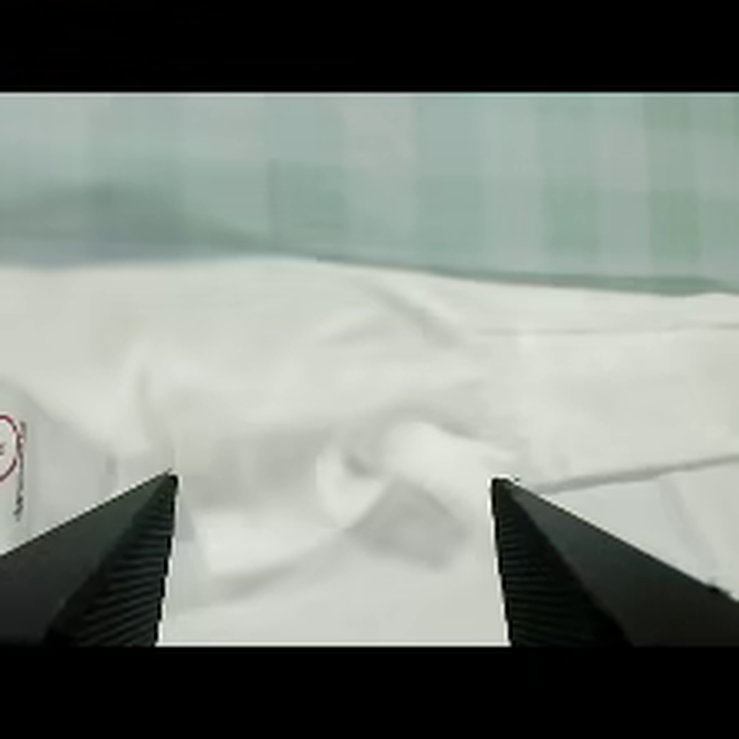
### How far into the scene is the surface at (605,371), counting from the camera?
42.9 centimetres

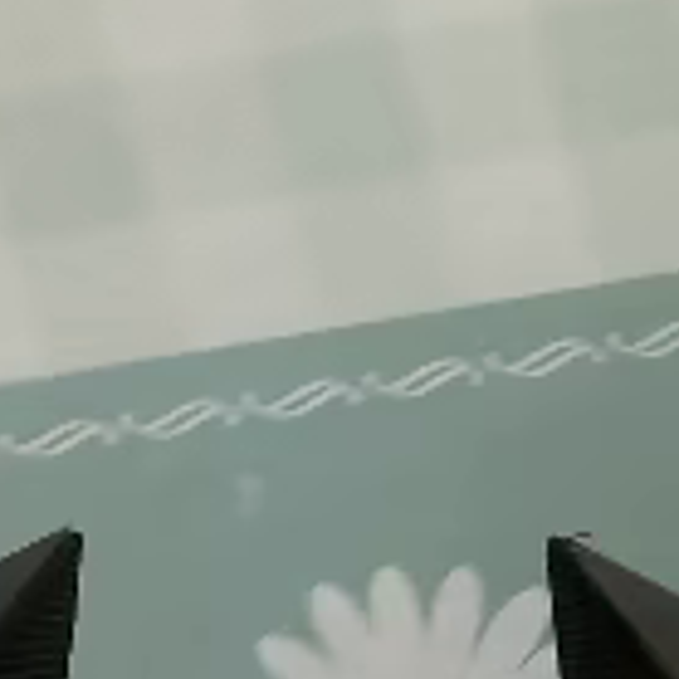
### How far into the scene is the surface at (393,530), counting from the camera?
32.5 centimetres

